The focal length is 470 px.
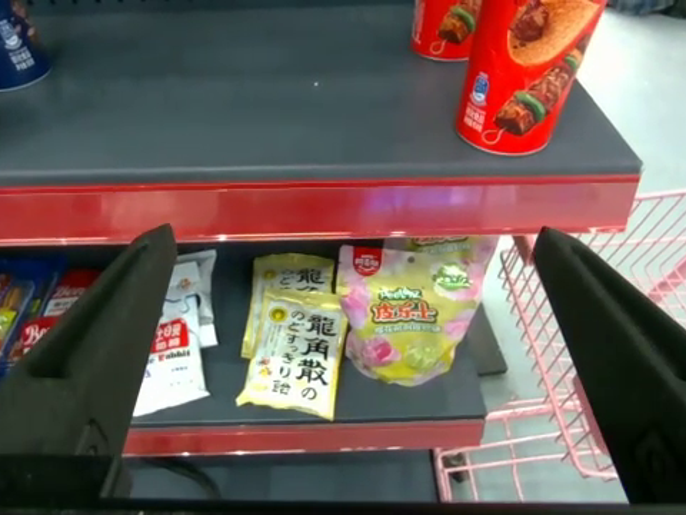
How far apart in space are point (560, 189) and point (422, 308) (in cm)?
28.9

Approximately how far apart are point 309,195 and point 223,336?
0.454m

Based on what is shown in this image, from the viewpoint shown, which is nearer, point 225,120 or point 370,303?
point 225,120

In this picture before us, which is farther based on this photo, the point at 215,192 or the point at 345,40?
the point at 345,40

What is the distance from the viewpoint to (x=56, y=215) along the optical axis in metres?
0.306

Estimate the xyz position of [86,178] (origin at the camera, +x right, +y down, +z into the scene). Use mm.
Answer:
(-172, -53, 301)

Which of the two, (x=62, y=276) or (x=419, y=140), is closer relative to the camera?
(x=419, y=140)

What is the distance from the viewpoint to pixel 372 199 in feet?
1.036

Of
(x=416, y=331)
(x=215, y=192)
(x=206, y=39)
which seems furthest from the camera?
(x=416, y=331)

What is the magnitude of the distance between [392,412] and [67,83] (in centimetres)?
54.3

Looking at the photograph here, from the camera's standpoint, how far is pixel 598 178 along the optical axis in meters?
0.326

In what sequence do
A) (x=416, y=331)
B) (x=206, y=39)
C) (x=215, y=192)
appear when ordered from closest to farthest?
(x=215, y=192)
(x=206, y=39)
(x=416, y=331)

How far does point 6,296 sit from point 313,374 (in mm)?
501

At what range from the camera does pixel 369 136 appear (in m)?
0.335

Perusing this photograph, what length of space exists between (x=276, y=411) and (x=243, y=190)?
414 mm

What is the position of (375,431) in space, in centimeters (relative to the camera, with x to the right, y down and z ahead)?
(4.4, 24.2, 64.9)

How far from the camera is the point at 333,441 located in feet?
2.155

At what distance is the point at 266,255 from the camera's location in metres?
0.777

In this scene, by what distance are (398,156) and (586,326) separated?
23.2cm

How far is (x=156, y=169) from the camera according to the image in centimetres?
30.5

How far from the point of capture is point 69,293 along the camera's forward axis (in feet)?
2.349

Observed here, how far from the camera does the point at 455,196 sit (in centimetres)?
32.0

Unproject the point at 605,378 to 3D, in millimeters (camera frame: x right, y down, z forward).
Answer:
(54, 25, 98)
